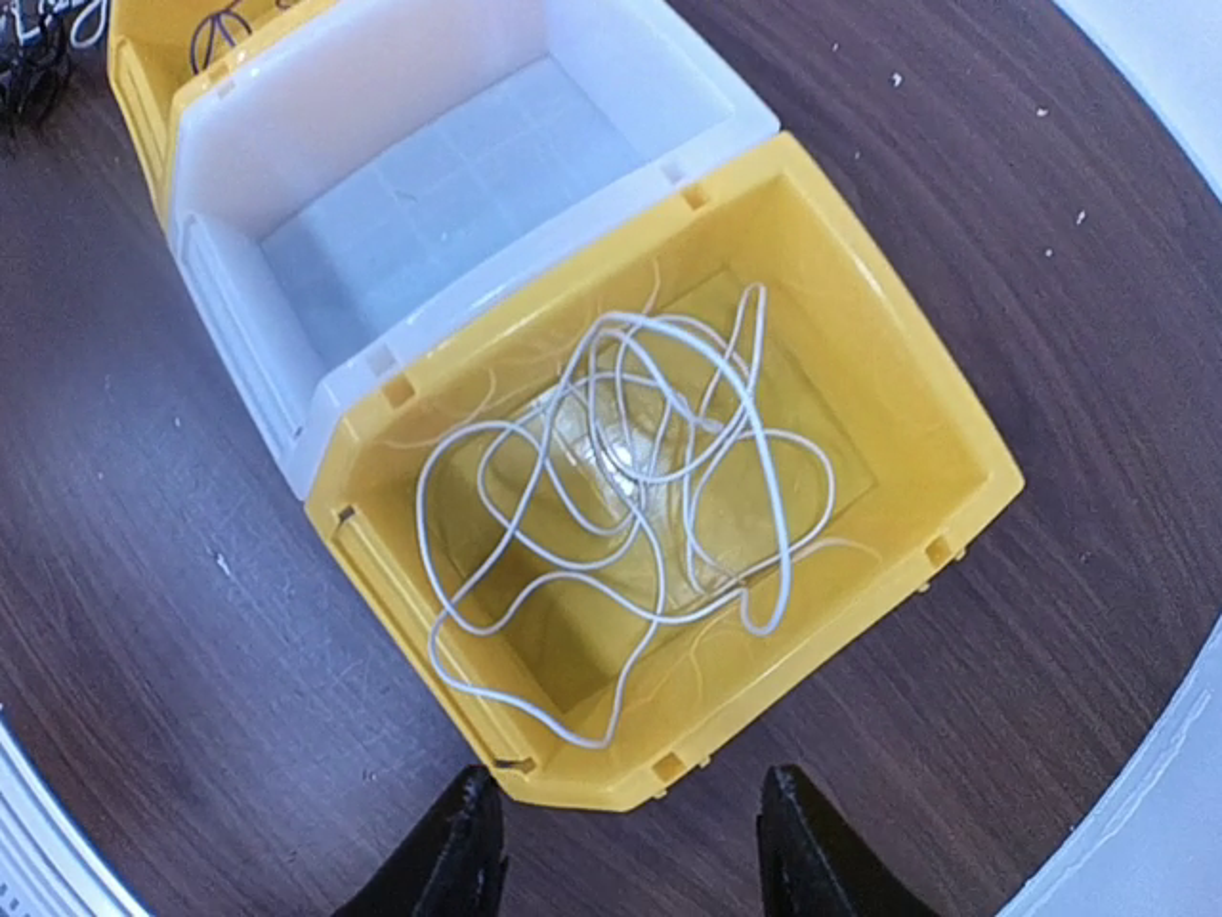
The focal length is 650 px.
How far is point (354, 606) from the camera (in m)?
0.22
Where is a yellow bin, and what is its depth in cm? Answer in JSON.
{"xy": [863, 381], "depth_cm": 19.2}
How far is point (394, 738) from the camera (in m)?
0.22
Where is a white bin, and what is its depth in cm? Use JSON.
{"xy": [417, 153], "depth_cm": 23.1}
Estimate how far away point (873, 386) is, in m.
0.19
